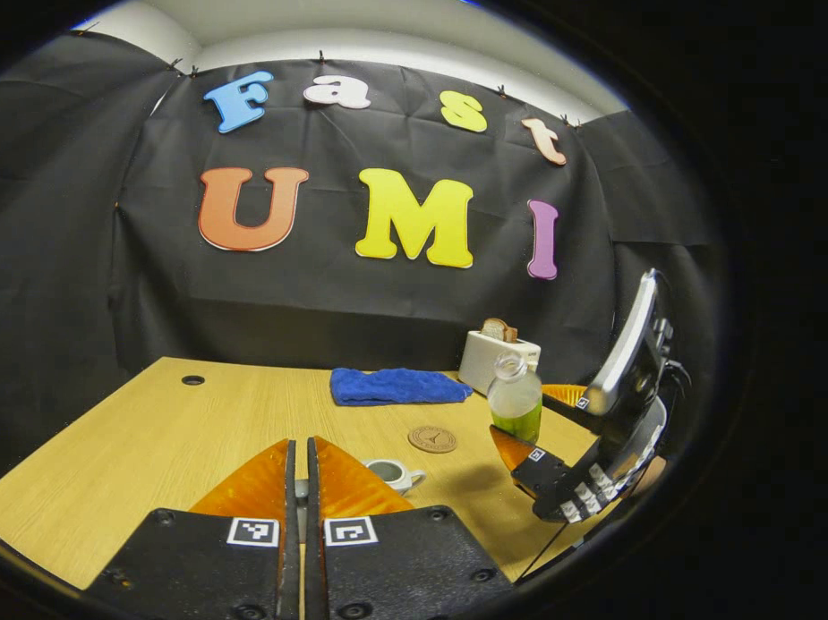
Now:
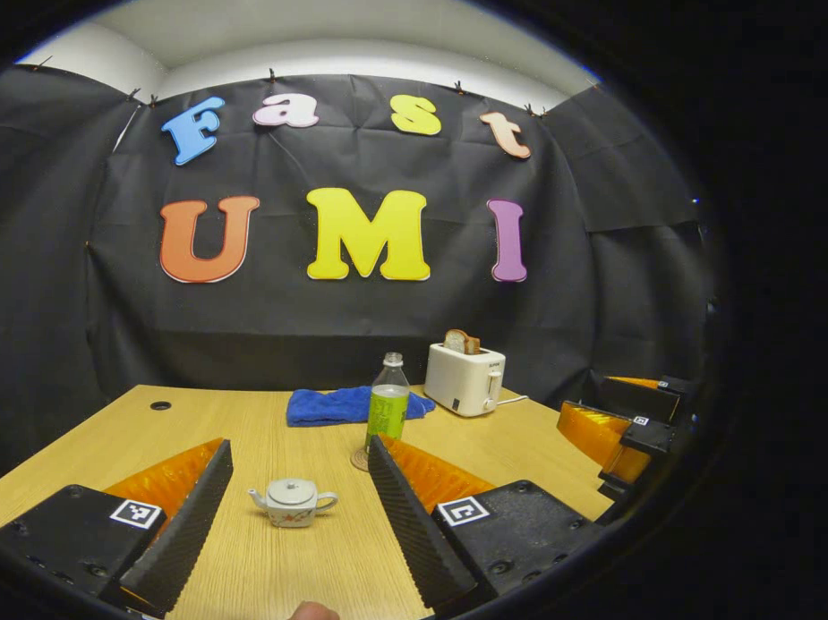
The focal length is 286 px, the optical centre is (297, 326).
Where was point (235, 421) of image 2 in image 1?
[279, 399]
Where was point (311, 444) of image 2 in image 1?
[365, 423]
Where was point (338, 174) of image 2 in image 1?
[390, 156]
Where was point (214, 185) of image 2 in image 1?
[260, 155]
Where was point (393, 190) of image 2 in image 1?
[442, 178]
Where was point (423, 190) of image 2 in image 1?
[470, 182]
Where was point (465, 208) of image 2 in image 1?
[507, 204]
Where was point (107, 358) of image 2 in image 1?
[129, 326]
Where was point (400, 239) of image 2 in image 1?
[447, 226]
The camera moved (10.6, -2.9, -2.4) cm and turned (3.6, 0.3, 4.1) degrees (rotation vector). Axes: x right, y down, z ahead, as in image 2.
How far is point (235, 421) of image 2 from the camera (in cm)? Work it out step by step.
Same point in image 1: (279, 399)
Lens distortion: too large to triangulate
Depth by eye ≈ 57.1 cm
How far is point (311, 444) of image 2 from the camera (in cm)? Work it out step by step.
Same point in image 1: (365, 423)
Lens distortion: too large to triangulate
Depth by eye ≈ 48.1 cm
